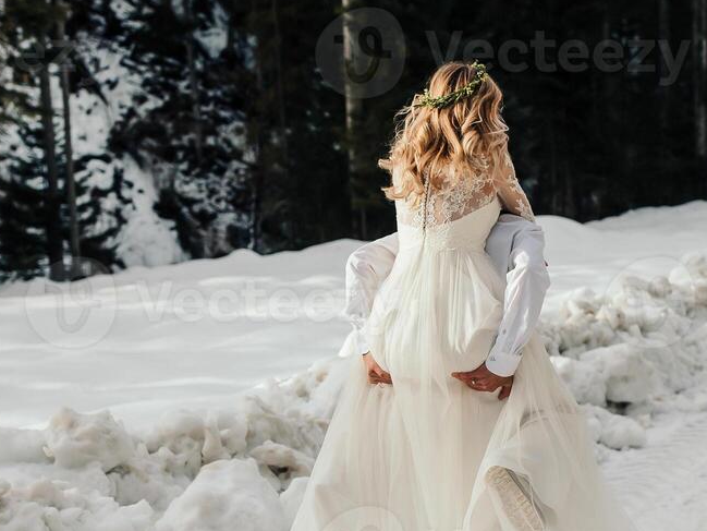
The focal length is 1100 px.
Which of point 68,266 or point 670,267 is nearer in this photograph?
point 670,267

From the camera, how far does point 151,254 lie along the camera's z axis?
1099 inches

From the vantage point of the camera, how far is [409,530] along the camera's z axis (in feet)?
11.3

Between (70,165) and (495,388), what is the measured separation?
19881 mm

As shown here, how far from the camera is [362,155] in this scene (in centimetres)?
1690

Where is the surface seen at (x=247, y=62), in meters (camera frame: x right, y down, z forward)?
(-2.85, -5.51, 30.82)

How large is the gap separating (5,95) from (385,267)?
618 inches

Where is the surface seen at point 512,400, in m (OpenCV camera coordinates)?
(0.50, 0.42, 3.40)

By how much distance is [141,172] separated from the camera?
29.1m

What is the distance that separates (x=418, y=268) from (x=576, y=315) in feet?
14.2

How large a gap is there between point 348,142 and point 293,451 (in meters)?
12.0

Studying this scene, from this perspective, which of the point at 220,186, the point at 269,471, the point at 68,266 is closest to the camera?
the point at 269,471

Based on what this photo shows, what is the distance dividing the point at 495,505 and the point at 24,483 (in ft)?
6.57

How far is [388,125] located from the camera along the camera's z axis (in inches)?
708

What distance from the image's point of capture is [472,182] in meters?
3.47

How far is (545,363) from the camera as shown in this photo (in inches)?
138

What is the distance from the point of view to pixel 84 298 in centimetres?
1139

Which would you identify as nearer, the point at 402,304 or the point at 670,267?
the point at 402,304

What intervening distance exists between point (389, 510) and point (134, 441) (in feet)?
5.90

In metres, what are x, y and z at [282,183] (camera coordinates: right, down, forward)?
(-1.55, -1.80, 24.94)

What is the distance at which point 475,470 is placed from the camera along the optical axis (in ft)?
11.2

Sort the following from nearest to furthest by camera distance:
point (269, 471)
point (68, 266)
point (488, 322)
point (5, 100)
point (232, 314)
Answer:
point (488, 322)
point (269, 471)
point (232, 314)
point (5, 100)
point (68, 266)

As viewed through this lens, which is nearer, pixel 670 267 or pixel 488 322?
pixel 488 322
